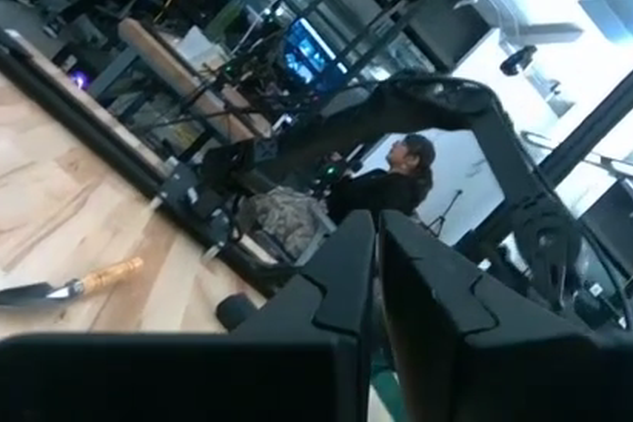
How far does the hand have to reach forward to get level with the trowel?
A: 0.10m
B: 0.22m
B
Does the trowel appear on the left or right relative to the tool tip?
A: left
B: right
A
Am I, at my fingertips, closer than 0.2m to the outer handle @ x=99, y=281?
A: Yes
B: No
B
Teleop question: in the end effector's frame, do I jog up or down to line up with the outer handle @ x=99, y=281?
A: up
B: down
B
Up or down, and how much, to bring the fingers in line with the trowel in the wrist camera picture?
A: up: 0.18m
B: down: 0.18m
B
